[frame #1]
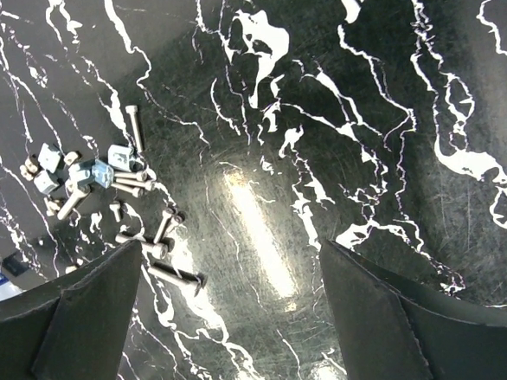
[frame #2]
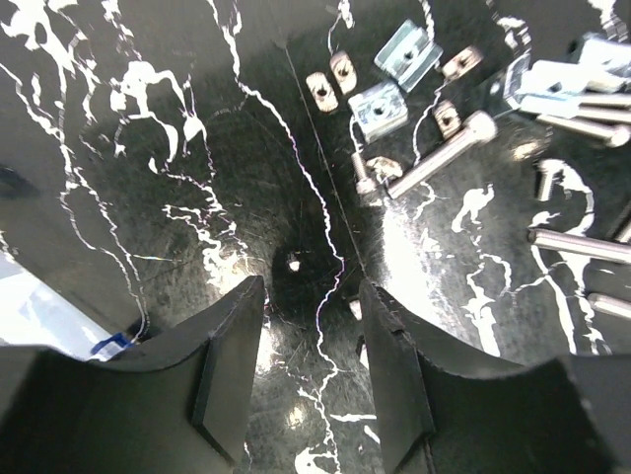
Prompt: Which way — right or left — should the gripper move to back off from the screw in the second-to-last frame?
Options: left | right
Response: right

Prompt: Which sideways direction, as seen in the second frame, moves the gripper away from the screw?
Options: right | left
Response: left

